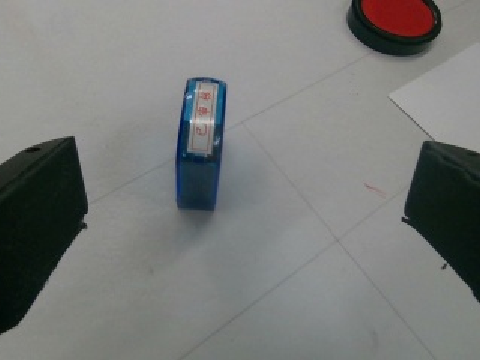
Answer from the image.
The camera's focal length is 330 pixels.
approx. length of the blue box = 3in
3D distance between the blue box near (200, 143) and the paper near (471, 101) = 8in
